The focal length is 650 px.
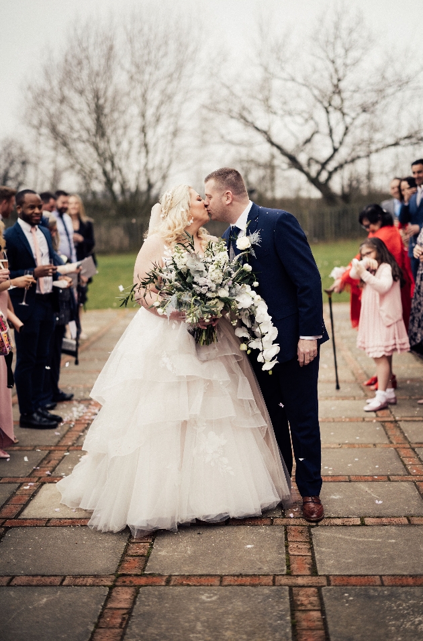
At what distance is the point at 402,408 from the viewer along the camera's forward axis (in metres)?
5.98

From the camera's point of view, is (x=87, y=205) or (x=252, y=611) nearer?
(x=252, y=611)

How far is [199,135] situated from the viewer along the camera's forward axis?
99.7ft

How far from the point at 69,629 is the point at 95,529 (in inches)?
40.5

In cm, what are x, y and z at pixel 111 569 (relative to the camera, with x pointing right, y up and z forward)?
(-52, -129, 338)

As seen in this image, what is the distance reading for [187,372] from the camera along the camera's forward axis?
12.6 ft

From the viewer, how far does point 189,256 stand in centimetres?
362

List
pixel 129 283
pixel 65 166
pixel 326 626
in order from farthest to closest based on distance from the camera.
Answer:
pixel 65 166
pixel 129 283
pixel 326 626

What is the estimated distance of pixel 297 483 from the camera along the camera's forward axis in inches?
156

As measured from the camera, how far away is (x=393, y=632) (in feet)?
8.96

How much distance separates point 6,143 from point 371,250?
1110 inches

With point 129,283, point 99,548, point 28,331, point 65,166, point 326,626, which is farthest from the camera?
point 65,166

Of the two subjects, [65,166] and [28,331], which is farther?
[65,166]

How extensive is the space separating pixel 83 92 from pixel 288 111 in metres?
9.45

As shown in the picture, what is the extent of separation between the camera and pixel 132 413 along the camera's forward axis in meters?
3.92

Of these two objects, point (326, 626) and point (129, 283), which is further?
point (129, 283)

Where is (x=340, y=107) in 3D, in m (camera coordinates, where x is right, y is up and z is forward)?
(5.74, 9.48, 29.00)

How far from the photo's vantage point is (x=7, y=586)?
325 centimetres

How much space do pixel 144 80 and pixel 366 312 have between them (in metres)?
27.0

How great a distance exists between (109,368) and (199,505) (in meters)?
1.03

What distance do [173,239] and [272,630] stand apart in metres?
2.23

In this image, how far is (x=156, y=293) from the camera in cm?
402

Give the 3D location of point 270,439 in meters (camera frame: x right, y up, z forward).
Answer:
(0.37, -0.74, 4.07)
